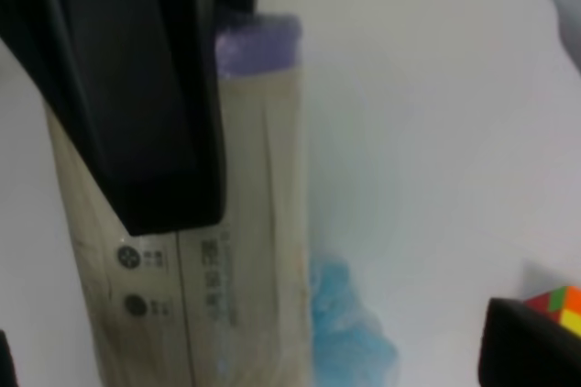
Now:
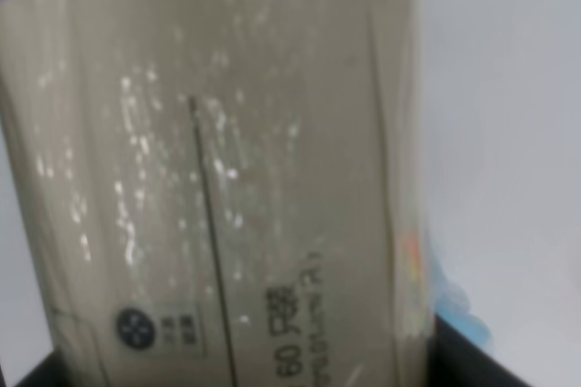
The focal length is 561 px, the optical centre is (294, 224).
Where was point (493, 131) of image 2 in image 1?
[408, 190]
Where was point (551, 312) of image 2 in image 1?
[454, 346]
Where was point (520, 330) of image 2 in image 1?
[428, 362]
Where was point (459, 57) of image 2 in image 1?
[381, 127]
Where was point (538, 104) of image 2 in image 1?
[446, 169]
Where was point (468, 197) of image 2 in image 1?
[387, 245]
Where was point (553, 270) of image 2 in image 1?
[456, 311]
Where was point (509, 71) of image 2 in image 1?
[422, 141]
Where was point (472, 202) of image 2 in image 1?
[390, 249]
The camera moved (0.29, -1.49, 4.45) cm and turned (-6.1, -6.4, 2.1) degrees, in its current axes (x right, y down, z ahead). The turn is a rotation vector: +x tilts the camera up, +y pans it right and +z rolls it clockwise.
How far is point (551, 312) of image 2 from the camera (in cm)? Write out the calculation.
Match in image 1: (454, 346)
Lens distortion: small
Corrected for the turn = (454, 346) rotated by (6.1, 6.4, -2.1) degrees = (524, 281)
Disparity in y = 281 - 312 = -31 px
Pixels from centre = 281 - 224 = 57 px
Depth = (focal length · move down - pixels from centre · move ahead) / disparity = (561 · (-1.49) - 57 · 4.45) / (-31) = (-835.89 - 253.65) / (-31) = -1089.54 / (-31) = 35.1 cm
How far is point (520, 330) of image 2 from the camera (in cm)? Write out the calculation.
Match in image 1: (428, 362)
Lens distortion: small
Corrected for the turn = (428, 362) rotated by (6.1, 6.4, -2.1) degrees = (497, 297)
Disparity in y = 297 - 330 = -33 px
Pixels from centre = 297 - 224 = 73 px
Depth = (focal length · move down - pixels from centre · move ahead) / disparity = (561 · (-1.49) - 73 · 4.45) / (-33) = (-835.89 - 324.85) / (-33) = -1160.74 / (-33) = 35.2 cm
